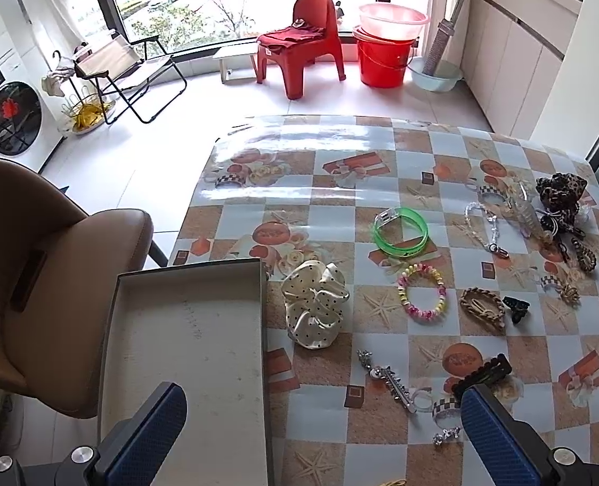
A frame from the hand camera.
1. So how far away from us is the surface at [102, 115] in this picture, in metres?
It's roughly 1.918 metres from the lens.
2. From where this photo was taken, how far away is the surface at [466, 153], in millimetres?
Approximately 513 millimetres.
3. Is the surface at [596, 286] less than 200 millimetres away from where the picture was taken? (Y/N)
N.
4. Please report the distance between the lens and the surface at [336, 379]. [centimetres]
It's about 33.7 centimetres away.
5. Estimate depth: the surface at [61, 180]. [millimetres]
The camera is 1608 millimetres from the surface at [61, 180].
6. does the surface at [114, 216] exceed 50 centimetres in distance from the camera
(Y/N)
Y.
